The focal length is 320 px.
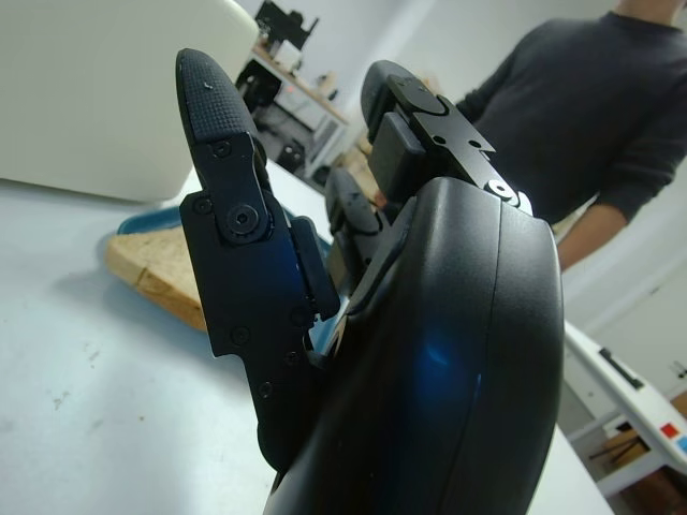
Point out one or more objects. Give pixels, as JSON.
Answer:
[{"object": "bread", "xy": [150, 269]}]

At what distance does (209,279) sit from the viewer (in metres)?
0.074

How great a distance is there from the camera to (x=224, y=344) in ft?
0.240

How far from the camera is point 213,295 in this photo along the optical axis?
0.073 metres

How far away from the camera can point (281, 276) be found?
0.242 feet

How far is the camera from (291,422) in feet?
0.237
